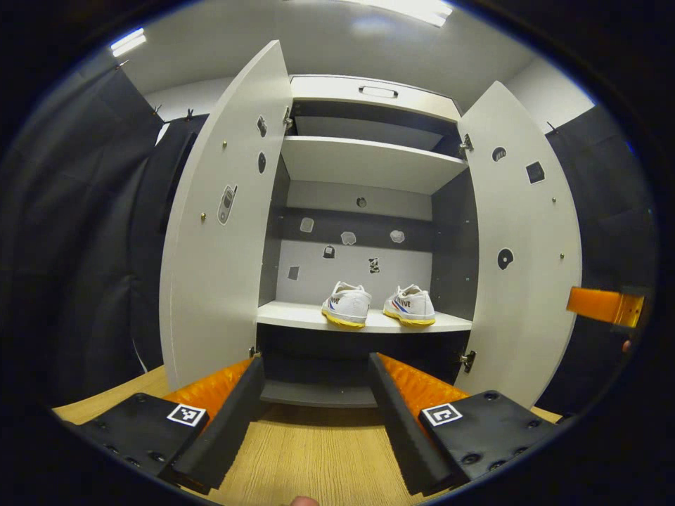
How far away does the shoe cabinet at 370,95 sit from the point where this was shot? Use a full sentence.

Along the camera's viewing axis, the shoe cabinet at 370,95 is 0.49 metres out.

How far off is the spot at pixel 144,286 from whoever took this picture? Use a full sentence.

The range from the camera to the spot at pixel 144,286 is 0.71 metres.

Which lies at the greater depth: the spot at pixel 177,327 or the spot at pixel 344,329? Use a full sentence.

Between the spot at pixel 177,327 and the spot at pixel 344,329, the one lying at greater depth is the spot at pixel 344,329.

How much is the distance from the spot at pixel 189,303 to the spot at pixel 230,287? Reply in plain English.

Straight-line distance, the spot at pixel 189,303 to the spot at pixel 230,287: 0.10 metres.

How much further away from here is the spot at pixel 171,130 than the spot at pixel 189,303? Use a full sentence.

Seen from the camera, the spot at pixel 171,130 lies further off than the spot at pixel 189,303 by about 0.65 metres.

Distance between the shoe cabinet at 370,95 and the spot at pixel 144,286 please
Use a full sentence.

The spot at pixel 144,286 lies at a distance from the shoe cabinet at 370,95 of about 1.19 metres.

